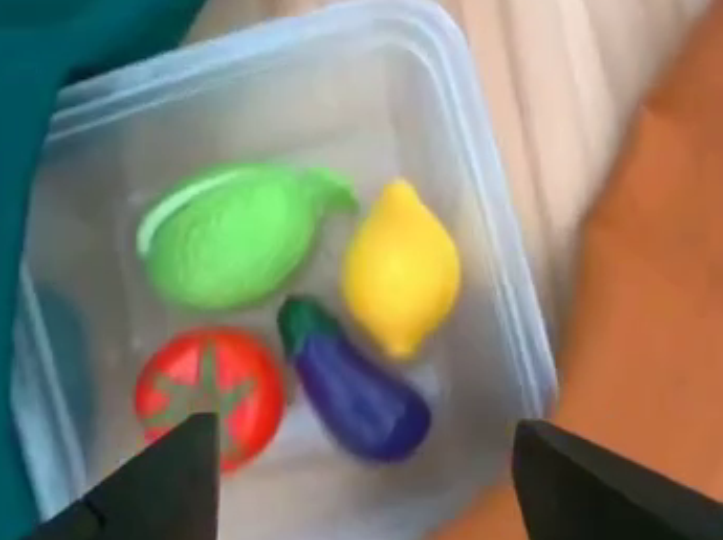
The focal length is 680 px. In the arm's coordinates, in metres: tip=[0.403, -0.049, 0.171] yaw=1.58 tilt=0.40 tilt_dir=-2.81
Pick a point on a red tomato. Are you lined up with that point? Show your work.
Red tomato: pixel (210, 396)
Going straight down, the gripper lands at: (378, 393)
Gap right in the picture ≈ -0.058 m
Gap up in the picture ≈ 0.000 m
Picture right, in the arm's axes = (cos(yaw), sin(yaw)) = (cos(1.58), sin(1.58)) = (-0.009, 1.000)
Picture up, in the arm's axes = (-sin(yaw), cos(yaw)) = (-1.000, -0.009)
Move = gap right × picture right + gap up × picture up = -0.058 × (-0.009, 1.000) + 0.000 × (-1.000, -0.009) = (0.001, -0.058) m
Target = tip + move = (0.403, -0.049) + (0.001, -0.058) = (0.404, -0.107) m
Distance to move = √(0.001² + (-0.058)²) = 0.058 m
Lined up (within 0.02 m)? 0.058 ≥ 0.02, so no
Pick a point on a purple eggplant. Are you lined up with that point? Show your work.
Purple eggplant: pixel (359, 394)
Going straight down, the gripper lands at: (378, 393)
Gap right in the picture ≈ -0.007 m
Gap up in the picture ≈ 0.000 m
Picture right, in the arm's axes = (cos(yaw), sin(yaw)) = (cos(1.58), sin(1.58)) = (-0.009, 1.000)
Picture up, in the arm's axes = (-sin(yaw), cos(yaw)) = (-1.000, -0.009)
Move = gap right × picture right + gap up × picture up = -0.007 × (-0.009, 1.000) + 0.000 × (-1.000, -0.009) = (0.000, -0.007) m
Target = tip + move = (0.403, -0.049) + (0.000, -0.007) = (0.403, -0.056) m
Distance to move = √(0.000² + (-0.007)²) = 0.007 m
Lined up (within 0.02 m)? 0.007 < 0.02, so yes
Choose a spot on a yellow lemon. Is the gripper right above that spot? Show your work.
Yellow lemon: pixel (401, 268)
Going straight down, the gripper lands at: (378, 393)
Gap right in the picture ≈ 0.008 m
Gap up in the picture ≈ 0.044 m
Picture right, in the arm's axes = (cos(yaw), sin(yaw)) = (cos(1.58), sin(1.58)) = (-0.009, 1.000)
Picture up, in the arm's axes = (-sin(yaw), cos(yaw)) = (-1.000, -0.009)
Move = gap right × picture right + gap up × picture up = 0.008 × (-0.009, 1.000) + 0.044 × (-1.000, -0.009) = (-0.044, 0.008) m
Target = tip + move = (0.403, -0.049) + (-0.044, 0.008) = (0.359, -0.041) m
Distance to move = √((-0.044)² + 0.008²) = 0.045 m
Lined up (within 0.02 m)? 0.045 ≥ 0.02, so no
